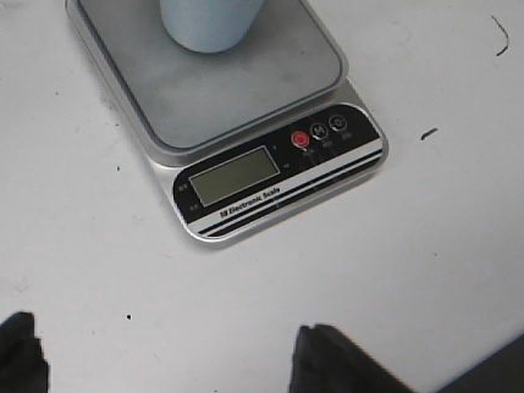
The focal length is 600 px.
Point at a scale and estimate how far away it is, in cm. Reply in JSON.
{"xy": [255, 129], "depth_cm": 37.1}
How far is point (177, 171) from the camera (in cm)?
36.3
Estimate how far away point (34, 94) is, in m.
0.397
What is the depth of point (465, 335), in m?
0.364
